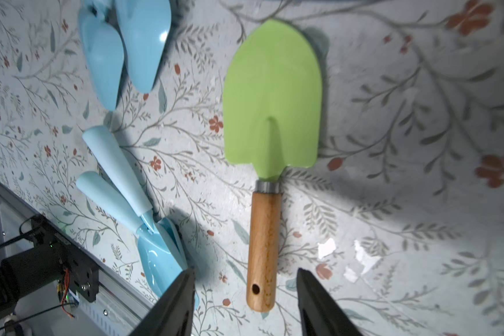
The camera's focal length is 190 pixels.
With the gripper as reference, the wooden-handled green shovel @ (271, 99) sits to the right.
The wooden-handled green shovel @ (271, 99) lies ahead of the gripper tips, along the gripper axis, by 92 mm.
